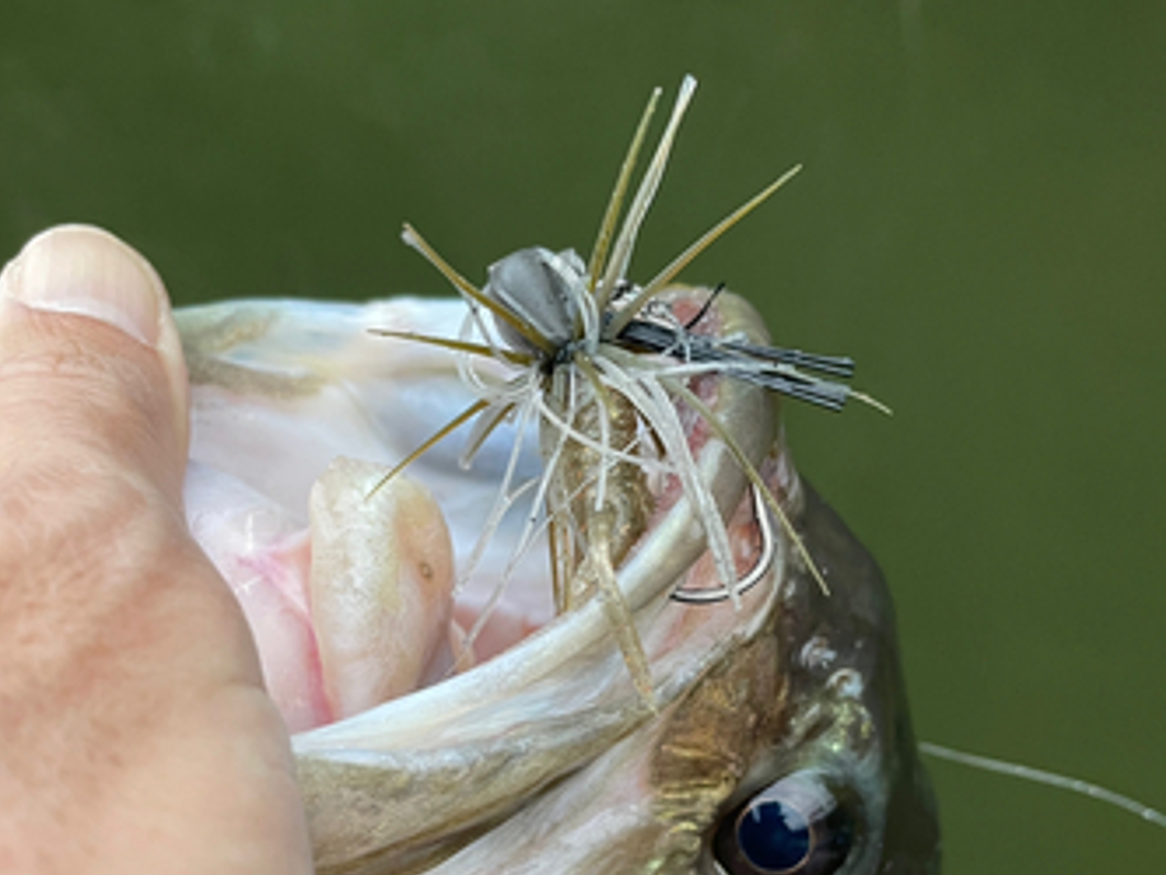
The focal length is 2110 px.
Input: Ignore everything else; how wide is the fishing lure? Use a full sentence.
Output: The real-world width of the fishing lure is close to 0.050 metres.
